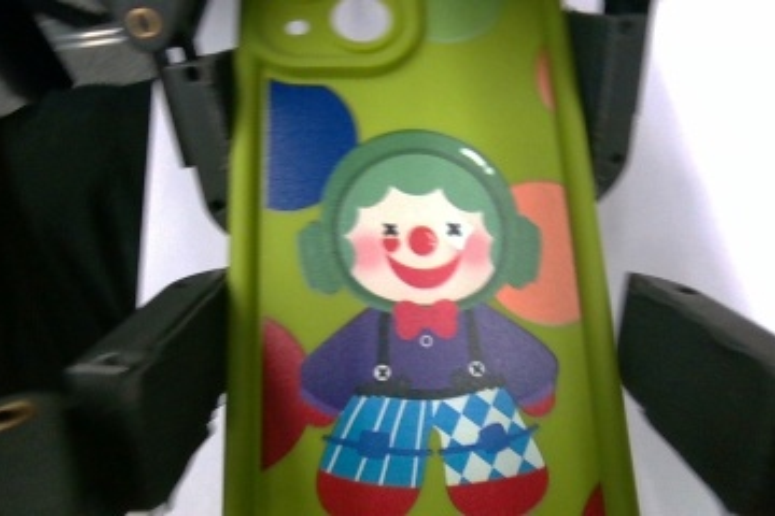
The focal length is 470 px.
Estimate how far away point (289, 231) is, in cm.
8.5
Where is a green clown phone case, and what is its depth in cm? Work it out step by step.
Location: (425, 383)
Edge pixels: (231, 258), (599, 258)
Span in pixels = 599 - 231 = 368 px
Physical span ≈ 6.6 cm
Distance from the camera = focal length * physical span / span in pixels = 470 * 6.6 / 368 = 8.4 cm
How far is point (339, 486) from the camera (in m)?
0.07
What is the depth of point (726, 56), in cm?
21.7
